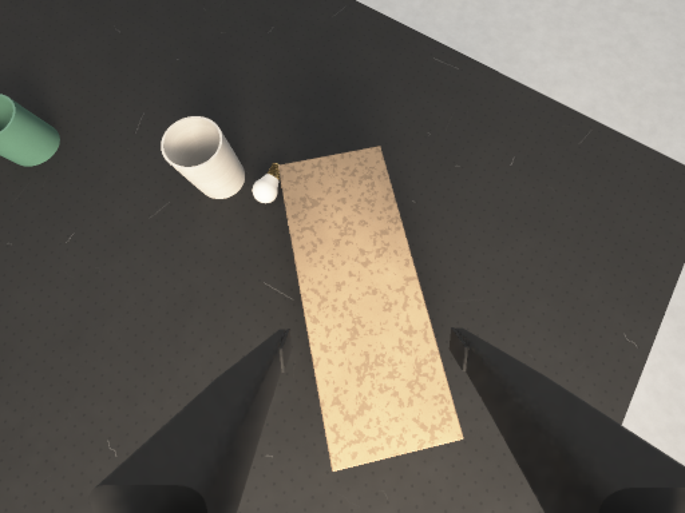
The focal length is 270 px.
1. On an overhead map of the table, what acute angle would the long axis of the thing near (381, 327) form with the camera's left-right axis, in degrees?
78
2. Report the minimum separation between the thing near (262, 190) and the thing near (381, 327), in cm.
1.7
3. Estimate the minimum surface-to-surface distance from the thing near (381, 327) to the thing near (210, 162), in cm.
5.8
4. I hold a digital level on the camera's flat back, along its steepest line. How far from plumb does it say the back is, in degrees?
76
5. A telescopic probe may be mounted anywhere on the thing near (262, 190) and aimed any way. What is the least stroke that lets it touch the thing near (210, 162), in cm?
1.8
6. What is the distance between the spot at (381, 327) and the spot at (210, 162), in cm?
18.9
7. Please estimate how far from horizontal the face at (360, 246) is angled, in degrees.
0
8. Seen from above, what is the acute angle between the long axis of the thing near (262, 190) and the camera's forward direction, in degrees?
25
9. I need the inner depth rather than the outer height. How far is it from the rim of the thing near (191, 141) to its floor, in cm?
5.4
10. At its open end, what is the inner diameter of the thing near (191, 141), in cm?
4.7
